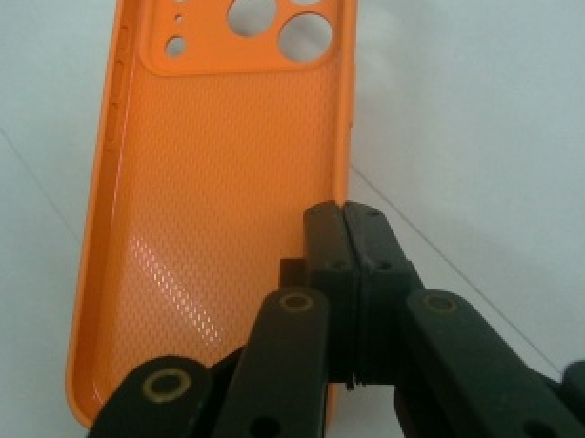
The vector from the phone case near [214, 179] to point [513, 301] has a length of 99 millimeters.
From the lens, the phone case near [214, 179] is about 109 millimeters away.
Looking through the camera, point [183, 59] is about 123 millimeters away.
